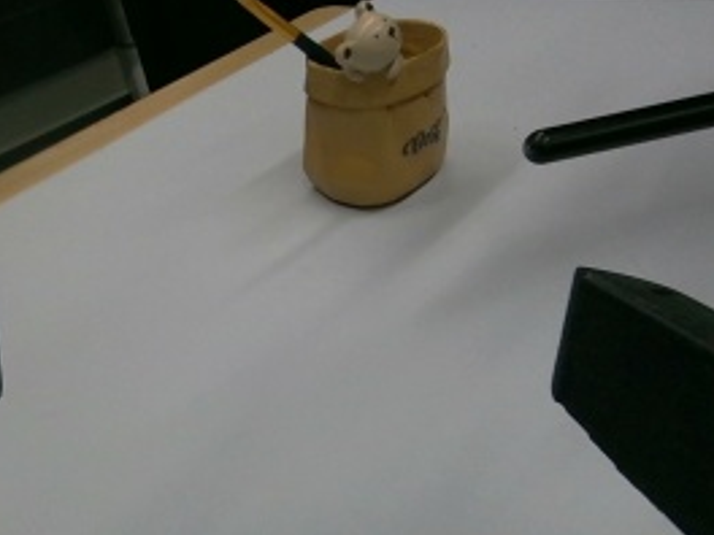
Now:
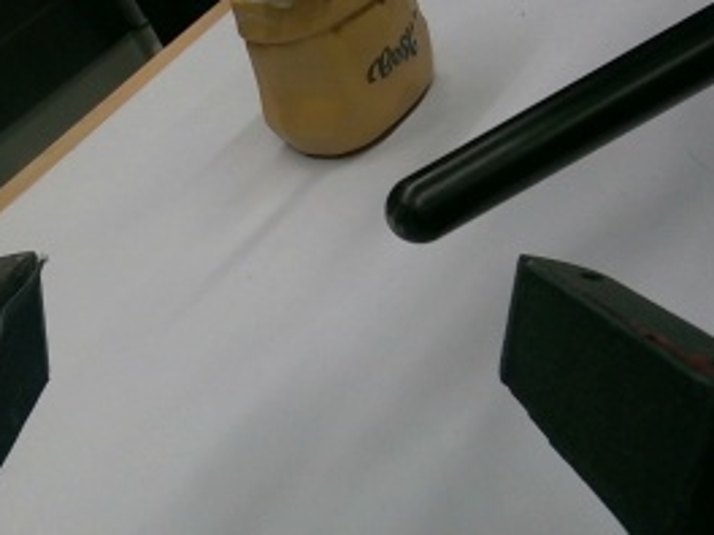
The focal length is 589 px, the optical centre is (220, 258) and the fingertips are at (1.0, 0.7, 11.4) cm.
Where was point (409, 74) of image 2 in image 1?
[430, 155]
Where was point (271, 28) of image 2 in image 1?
[339, 94]
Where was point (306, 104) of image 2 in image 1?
[349, 160]
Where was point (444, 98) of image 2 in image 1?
[450, 180]
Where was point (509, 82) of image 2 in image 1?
[504, 178]
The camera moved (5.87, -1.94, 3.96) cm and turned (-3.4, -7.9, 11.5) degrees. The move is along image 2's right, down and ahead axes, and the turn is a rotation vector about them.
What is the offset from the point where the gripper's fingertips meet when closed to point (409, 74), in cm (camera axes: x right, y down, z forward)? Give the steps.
Match in image 1: (430, 155)
Lens distortion: small
Without the rotation = (430, 155) rotated by (3.4, 7.9, -11.5) degrees = (499, 60)
Shift in x = 499 − 409 = 90 px
Pixels from centre = 499 − 220 = 279 px
Depth = (focal length × move right − pixels from centre × move ahead) / shift = (589 × 5.87 − 279 × 3.96) / 90 = (3457.43 − 1104.84) / 90 = 2352.59 / 90 = 26.1 cm
Right of the camera = (x − centre x) × depth / focal length = (409 − 220) × 26.1 / 589 = 8.4 cm
Down from the camera = (y − centre y) × depth / focal length = (74 − 258) × 26.1 / 589 = -8.2 cm
Offset = (right, down, depth) − fingertips = (8.4, -8.2, 26.1) − (1.0, 0.7, 11.4) = (7.4, -8.9, 14.7) cm
Would closing now pinch that exact spot? no
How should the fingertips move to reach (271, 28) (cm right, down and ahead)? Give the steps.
Match in image 1: (339, 94)
Lens distortion: small
Without the rotation = (339, 94) rotated by (3.4, 7.9, -11.5) degrees = (388, 19)
Shift in x = 388 − 271 = 117 px
Pixels from centre = 388 − 220 = 168 px
Depth = (focal length × move right − pixels from centre × move ahead) / shift = (589 × 5.87 − 168 × 3.96) / 117 = (3457.43 − 665.28) / 117 = 2792.15 / 117 = 23.9 cm
Right of the camera = (x − centre x) × depth / focal length = (271 − 220) × 23.9 / 589 = 2.1 cm
Down from the camera = (y − centre y) × depth / focal length = (28 − 258) × 23.9 / 589 = -9.3 cm
Offset = (right, down, depth) − fingertips = (2.1, -9.3, 23.9) − (1.0, 0.7, 11.4) = (1.1, -10.0, 12.5) cm
Would closing now pinch that exact spot? no
